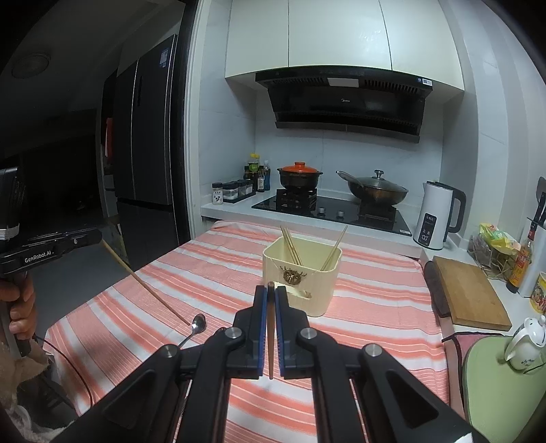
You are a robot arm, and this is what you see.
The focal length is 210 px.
Prompt: Which is closer to the camera if you compare pixel (x=374, y=258) and the metal spoon at (x=195, y=327)?
Response: The metal spoon at (x=195, y=327).

Prompt: Give me the range from the camera to pixel (x=246, y=200). (in cm)
Response: 115 cm.

Prompt: Depth-wise, the wok at (x=377, y=191) or pixel (x=409, y=361): which comes first?
Response: Pixel (x=409, y=361).

